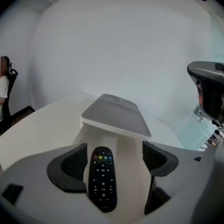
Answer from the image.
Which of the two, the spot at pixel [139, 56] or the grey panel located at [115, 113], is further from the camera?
the spot at pixel [139, 56]
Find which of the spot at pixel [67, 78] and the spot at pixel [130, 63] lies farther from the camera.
the spot at pixel [67, 78]
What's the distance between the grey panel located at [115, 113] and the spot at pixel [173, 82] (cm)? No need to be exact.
approx. 51 centimetres
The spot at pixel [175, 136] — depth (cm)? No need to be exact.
approx. 37 centimetres
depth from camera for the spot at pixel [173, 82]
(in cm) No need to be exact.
approx. 35 centimetres
